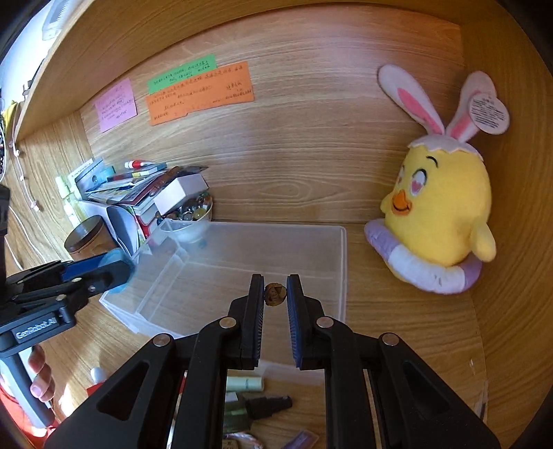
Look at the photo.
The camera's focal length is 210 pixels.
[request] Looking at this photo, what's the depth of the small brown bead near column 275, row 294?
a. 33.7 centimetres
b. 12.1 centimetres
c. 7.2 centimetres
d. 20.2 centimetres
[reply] b. 12.1 centimetres
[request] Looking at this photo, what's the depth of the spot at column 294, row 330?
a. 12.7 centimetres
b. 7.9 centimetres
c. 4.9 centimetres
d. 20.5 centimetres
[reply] b. 7.9 centimetres
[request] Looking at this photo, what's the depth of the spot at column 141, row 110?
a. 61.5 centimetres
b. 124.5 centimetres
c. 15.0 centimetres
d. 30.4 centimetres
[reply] d. 30.4 centimetres
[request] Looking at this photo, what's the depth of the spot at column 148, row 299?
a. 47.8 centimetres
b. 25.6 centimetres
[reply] b. 25.6 centimetres
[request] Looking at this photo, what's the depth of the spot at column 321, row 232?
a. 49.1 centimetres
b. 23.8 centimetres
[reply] b. 23.8 centimetres
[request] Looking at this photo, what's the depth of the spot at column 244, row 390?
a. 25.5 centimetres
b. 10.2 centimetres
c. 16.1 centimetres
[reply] c. 16.1 centimetres
